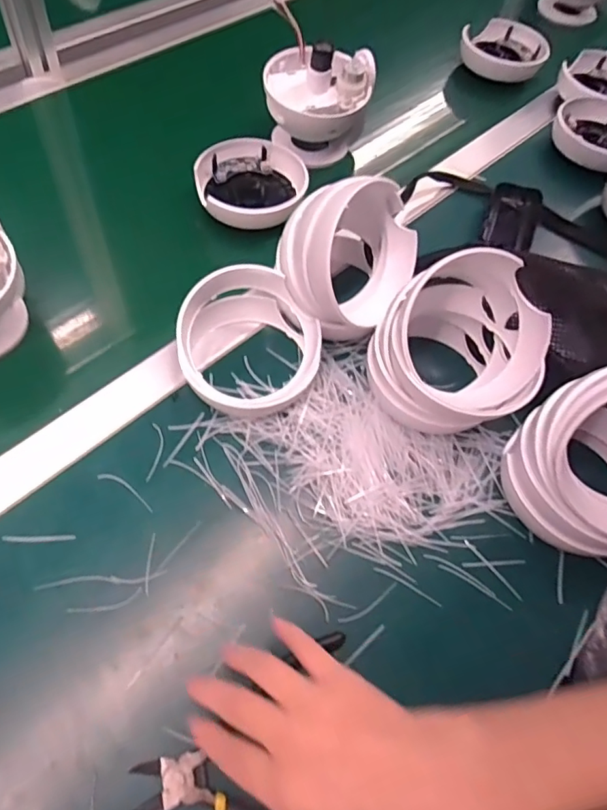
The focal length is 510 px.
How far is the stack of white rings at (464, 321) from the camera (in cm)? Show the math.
Endpoints: (459, 250), (459, 432)
Physical span ≈ 14.3 cm
Span in pixels = 432 - 250 = 182 px
Distance = focal length × physical span / span in pixels = 510 × 14.3 / 182 = 40.1 cm
